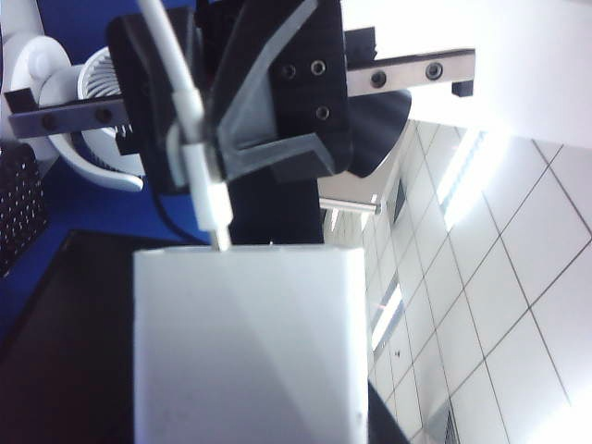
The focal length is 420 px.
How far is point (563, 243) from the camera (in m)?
2.621
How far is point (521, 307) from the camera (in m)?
2.828
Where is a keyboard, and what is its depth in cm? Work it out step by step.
Location: (23, 215)
Endpoints: (23, 144), (23, 251)
Span in the image = 251 - 144 = 107 px
True span ~ 16.3 cm
Depth = focal length * true span / span in the image = 420 * 16.3 / 107 = 64.0 cm
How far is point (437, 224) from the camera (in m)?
4.057
